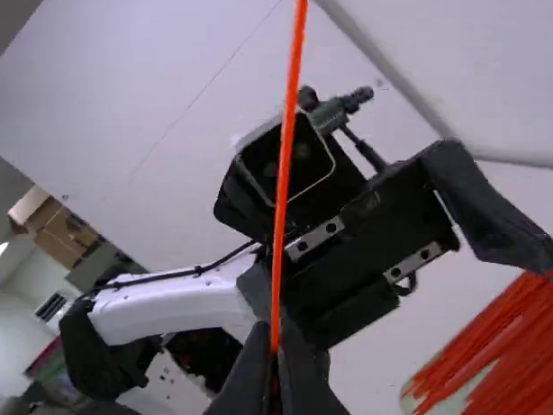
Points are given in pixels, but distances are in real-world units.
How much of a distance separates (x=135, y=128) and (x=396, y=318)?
2.347 ft

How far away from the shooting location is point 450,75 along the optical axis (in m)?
0.72

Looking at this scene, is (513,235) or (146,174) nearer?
(513,235)

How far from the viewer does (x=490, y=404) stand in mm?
461

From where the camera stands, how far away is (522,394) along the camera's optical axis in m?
0.44

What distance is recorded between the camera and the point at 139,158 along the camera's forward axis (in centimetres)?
84.2

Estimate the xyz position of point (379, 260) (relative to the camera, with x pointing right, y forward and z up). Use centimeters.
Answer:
(6.1, 20.9, -3.1)

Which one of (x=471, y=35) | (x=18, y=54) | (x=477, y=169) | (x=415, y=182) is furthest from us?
(x=18, y=54)

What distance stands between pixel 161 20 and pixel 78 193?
0.45 metres

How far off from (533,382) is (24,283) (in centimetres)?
543.3

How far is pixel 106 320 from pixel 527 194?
29.05 inches

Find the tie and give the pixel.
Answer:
(291, 124)

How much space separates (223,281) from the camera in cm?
33.0

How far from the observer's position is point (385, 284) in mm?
202

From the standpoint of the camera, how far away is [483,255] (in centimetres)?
18.1

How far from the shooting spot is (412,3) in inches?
24.85

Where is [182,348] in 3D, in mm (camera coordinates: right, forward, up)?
(-533, 1982, -801)

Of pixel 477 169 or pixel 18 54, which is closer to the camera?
pixel 477 169
